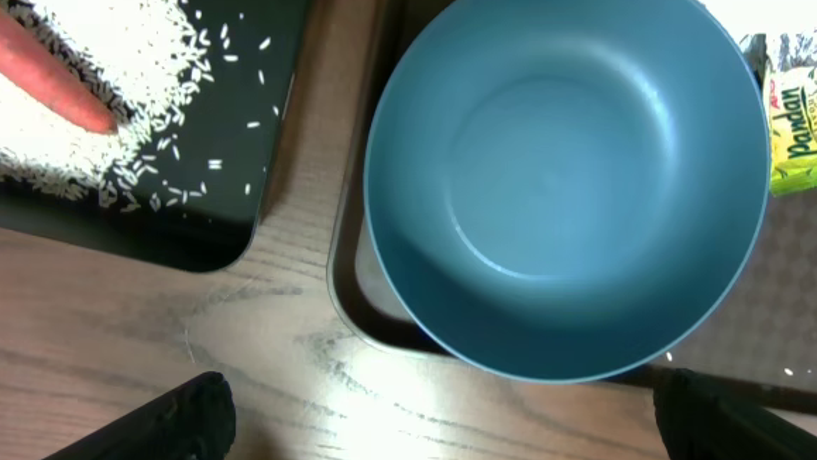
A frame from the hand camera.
how far forward along the tool axis is the carrot relative to the finger tips
I need it in cm.
15.2 cm more.

The gripper must shift which way to line up with the light blue bowl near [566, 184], left or right?
Right.

In the wrist-mounted camera's frame, is an up or a down shift needed to point at the carrot?
Go up.

